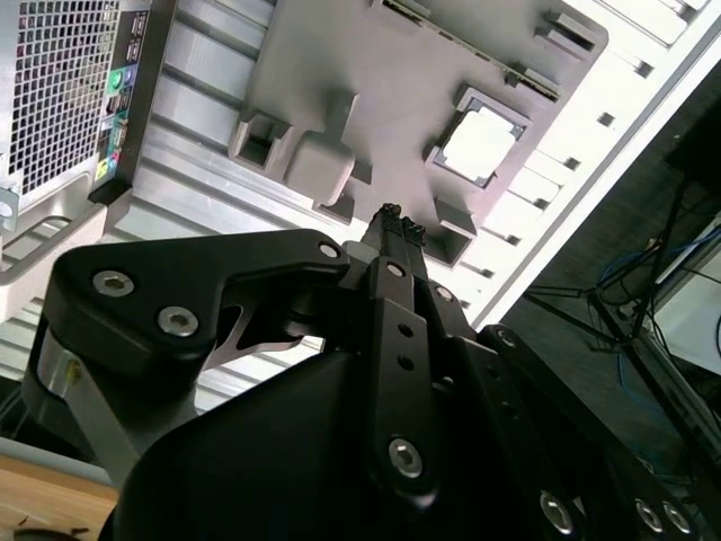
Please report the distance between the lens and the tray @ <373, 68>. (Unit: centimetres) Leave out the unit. 32.4
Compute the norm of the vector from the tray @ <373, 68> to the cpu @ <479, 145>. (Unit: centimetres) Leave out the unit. 9.7
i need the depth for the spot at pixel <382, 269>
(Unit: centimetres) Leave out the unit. 11.7
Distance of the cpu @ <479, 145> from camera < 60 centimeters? yes
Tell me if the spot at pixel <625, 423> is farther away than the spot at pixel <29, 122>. yes
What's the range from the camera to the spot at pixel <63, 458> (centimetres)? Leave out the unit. 88.7
